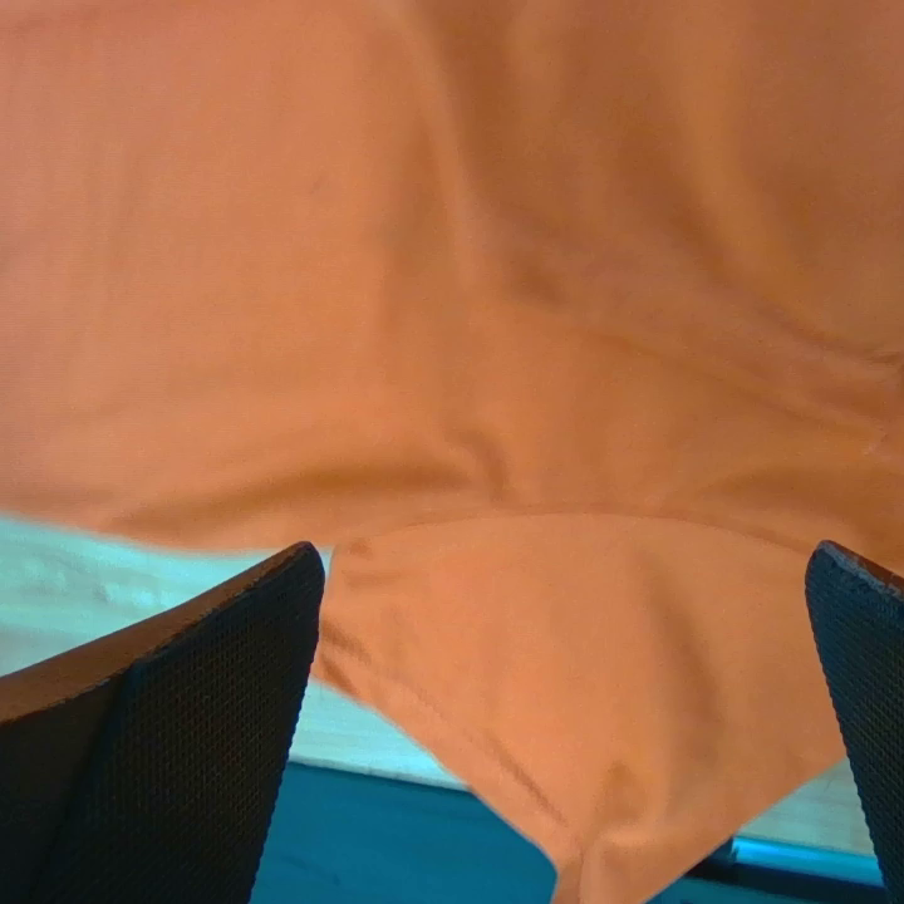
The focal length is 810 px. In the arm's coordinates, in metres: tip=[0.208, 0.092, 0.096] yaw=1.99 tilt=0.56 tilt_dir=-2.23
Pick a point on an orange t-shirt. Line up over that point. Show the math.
Orange t-shirt: at (563, 299)
Spot straight below the gripper: (660, 395)
Offset right in the picture ≈ -0.028 m
Offset up in the picture ≈ 0.026 m
Picture right, in the arm's axes = (cos(yaw), sin(yaw)) = (cos(1.99), sin(1.99)) = (-0.407, 0.913)
Picture up, in the arm's axes = (-sin(yaw), cos(yaw)) = (-0.913, -0.407)
Move = offset right · picture right + offset up · picture up = -0.028 · (-0.407, 0.913) + 0.026 · (-0.913, -0.407) = (-0.012, -0.036) m
Goal = tip + move = (0.208, 0.092) + (-0.012, -0.036) = (0.196, 0.056) m
Distance to move = √((-0.012)² + (-0.036)²) = 0.038 m
Lined up before the move (within 0.02 m)? 0.038 ≥ 0.02, so no
